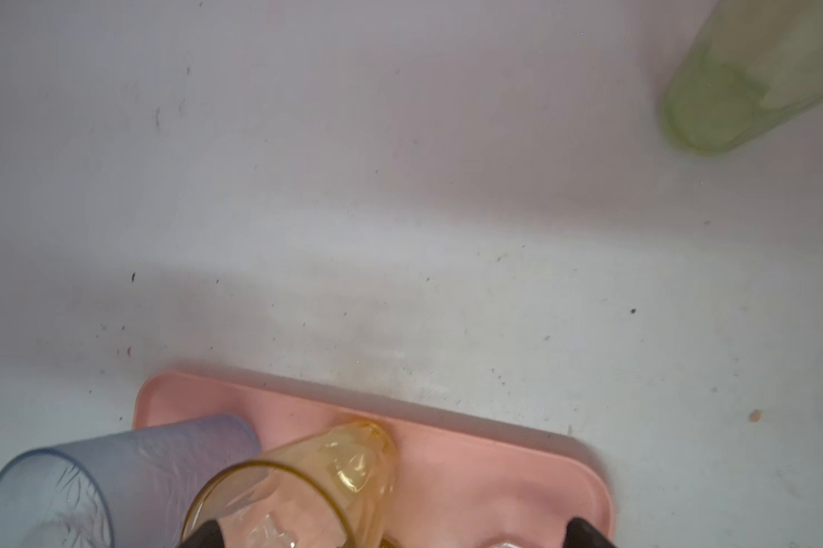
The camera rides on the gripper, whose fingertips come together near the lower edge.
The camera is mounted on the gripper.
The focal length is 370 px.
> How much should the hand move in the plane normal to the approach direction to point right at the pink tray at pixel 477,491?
right: 6.7 cm, down: 13.3 cm
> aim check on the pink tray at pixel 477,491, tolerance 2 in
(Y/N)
N
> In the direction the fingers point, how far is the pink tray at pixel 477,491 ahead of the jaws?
12.9 cm
